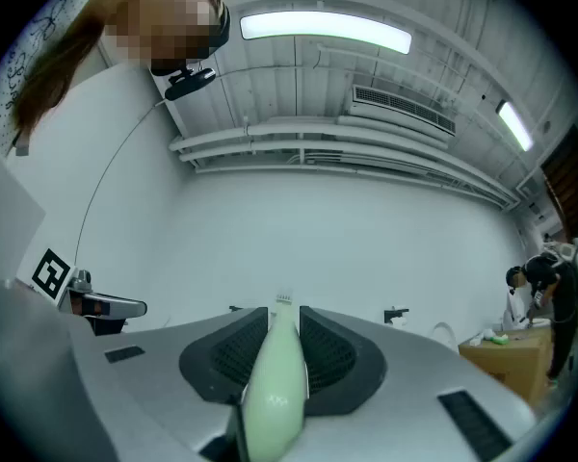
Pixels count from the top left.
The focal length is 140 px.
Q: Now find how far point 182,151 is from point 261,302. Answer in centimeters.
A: 184 centimeters
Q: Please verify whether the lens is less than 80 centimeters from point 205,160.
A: no
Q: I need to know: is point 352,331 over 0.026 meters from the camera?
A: yes
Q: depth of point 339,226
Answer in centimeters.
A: 126 centimeters
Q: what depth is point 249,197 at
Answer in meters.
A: 1.45 meters
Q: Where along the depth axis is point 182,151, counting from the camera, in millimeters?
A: 1360 millimeters
